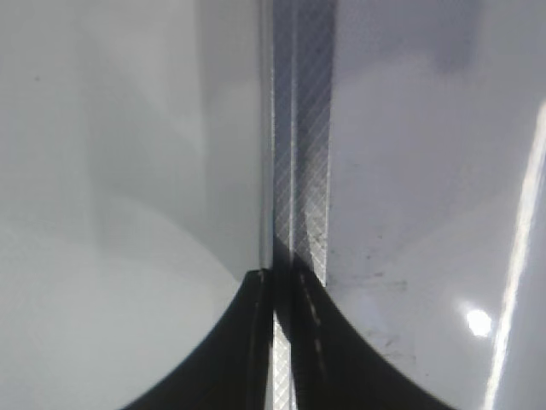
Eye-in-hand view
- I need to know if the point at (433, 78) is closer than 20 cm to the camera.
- Yes.
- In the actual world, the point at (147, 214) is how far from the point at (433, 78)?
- Roughly 9.2 cm in a straight line.
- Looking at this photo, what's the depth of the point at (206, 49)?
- I'd estimate 11.1 cm.
